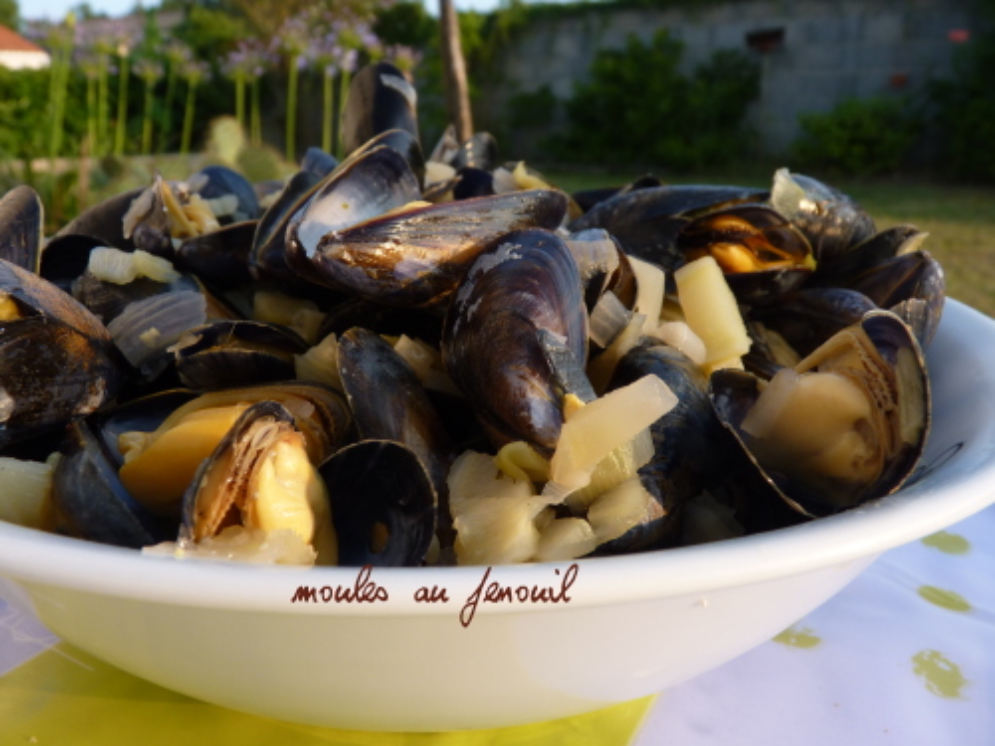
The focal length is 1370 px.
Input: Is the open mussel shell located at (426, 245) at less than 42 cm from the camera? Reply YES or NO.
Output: YES.
